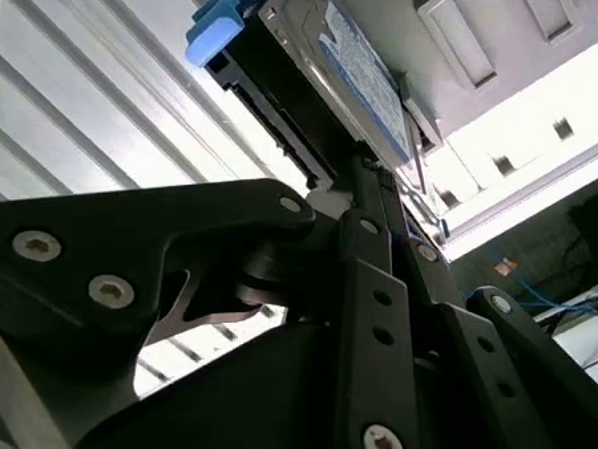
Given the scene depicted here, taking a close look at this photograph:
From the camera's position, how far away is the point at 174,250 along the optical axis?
9.2 centimetres

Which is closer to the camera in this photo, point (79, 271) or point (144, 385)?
point (79, 271)

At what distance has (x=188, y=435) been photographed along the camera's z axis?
64mm

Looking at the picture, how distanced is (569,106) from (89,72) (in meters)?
0.281

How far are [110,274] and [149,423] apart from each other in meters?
0.024

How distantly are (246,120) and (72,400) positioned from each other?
0.863ft

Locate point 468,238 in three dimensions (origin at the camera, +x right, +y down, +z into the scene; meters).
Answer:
(0.115, 0.009, 0.349)

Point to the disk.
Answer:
(336,56)

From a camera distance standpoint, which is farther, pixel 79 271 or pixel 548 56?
pixel 548 56

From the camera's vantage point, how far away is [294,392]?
0.076m

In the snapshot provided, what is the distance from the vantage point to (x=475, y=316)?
0.328 ft

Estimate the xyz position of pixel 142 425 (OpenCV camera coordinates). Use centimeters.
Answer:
(-1.8, 2.4, 6.3)

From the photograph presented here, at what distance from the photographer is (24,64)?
0.313 meters

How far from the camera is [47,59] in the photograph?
310mm

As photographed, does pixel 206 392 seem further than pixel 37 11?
No

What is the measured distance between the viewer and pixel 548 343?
10.8 centimetres

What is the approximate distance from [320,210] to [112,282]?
0.198ft

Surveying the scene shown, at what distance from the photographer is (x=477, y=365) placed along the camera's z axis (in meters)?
0.084
